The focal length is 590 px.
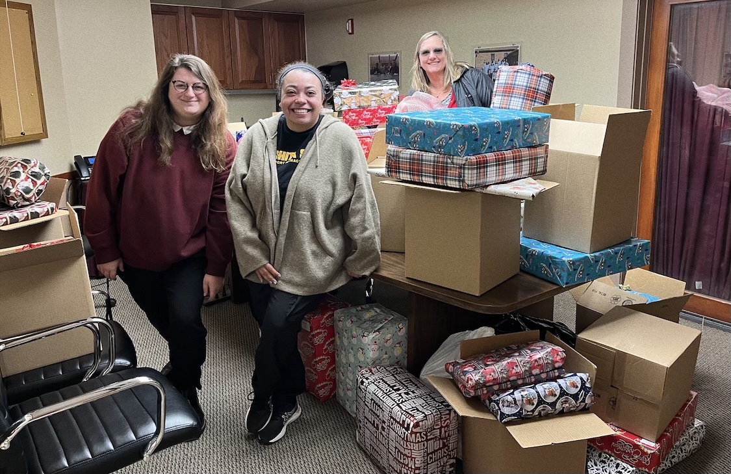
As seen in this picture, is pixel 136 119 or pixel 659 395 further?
pixel 136 119

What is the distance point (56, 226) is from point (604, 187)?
6.60 feet

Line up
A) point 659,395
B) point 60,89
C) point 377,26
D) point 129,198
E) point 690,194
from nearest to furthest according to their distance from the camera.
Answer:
point 659,395, point 129,198, point 690,194, point 60,89, point 377,26

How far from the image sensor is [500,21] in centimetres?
417

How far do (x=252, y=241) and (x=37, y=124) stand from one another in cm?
261

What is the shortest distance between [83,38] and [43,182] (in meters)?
2.35

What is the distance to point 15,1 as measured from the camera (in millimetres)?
3688

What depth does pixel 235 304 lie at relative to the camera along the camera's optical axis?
363 centimetres

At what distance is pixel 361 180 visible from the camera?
2029 millimetres

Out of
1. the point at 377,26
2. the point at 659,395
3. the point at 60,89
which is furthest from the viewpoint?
the point at 377,26

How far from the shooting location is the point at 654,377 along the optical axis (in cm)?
183

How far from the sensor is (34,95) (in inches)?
151

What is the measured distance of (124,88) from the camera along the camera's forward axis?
4531 mm

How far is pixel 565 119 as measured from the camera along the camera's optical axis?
2.23 metres

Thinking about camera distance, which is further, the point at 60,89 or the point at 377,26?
the point at 377,26

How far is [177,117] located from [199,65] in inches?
8.2

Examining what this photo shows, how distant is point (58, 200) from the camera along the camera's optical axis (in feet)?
8.11

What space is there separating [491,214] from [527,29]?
2657 mm

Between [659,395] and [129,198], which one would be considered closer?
[659,395]

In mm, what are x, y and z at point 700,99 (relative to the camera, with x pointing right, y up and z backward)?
(1783, 731, -3139)

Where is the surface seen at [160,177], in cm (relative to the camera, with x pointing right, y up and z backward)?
(-74, 21, -212)

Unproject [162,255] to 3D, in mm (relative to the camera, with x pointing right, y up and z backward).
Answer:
(-745, -69, -2156)

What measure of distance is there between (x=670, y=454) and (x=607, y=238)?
0.75 metres
